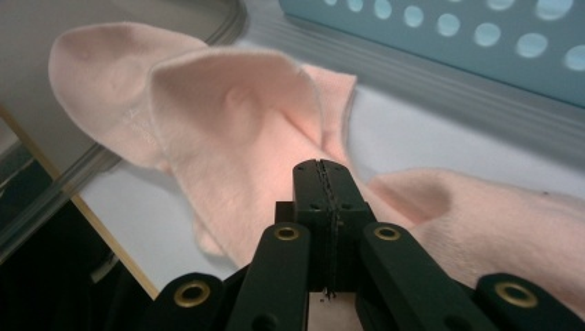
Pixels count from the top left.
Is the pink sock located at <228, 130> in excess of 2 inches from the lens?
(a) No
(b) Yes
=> b
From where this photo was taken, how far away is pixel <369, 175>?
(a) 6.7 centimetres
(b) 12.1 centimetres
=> b
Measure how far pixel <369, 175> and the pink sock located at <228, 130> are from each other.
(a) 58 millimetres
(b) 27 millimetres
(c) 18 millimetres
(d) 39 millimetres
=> a
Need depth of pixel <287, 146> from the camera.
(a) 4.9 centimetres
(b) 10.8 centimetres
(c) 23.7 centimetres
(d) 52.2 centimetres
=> b
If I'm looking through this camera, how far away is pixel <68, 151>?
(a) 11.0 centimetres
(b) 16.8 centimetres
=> b
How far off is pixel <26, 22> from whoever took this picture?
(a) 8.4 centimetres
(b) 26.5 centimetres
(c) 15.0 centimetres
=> b
